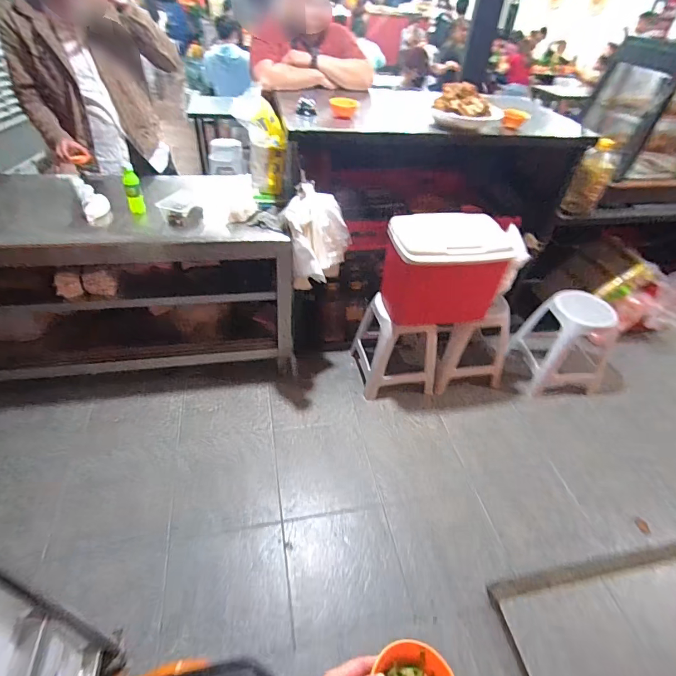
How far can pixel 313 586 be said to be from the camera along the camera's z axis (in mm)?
1386

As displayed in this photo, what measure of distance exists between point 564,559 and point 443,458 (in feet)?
1.89

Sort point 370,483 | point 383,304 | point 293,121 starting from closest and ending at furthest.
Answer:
point 293,121 → point 370,483 → point 383,304

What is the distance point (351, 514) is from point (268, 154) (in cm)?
146.9

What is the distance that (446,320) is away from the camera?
1.87 m

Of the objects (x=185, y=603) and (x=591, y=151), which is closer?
(x=185, y=603)

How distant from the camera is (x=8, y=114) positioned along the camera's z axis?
6.034 feet

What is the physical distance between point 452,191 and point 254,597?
2.10m

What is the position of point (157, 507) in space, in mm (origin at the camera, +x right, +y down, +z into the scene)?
(-720, 676, 1555)

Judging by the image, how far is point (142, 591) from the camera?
1.35 m

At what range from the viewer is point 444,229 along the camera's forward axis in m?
1.59

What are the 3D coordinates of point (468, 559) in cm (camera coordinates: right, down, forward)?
(49.9, 84.6, 148.6)

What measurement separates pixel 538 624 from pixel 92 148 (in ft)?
8.04

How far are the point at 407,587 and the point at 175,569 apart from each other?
0.84 m

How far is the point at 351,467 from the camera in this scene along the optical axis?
1741 millimetres

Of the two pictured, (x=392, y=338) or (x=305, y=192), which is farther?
(x=392, y=338)

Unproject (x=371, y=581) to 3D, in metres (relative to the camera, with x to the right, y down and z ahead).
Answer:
(0.120, 0.882, 1.410)

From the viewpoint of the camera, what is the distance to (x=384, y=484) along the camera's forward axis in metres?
1.68

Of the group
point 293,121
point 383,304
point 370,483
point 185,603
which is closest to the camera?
point 185,603

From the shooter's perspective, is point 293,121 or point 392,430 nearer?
point 293,121

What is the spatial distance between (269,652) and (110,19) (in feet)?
7.47

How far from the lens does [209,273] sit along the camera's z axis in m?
1.94

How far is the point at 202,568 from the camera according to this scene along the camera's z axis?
140.9 centimetres
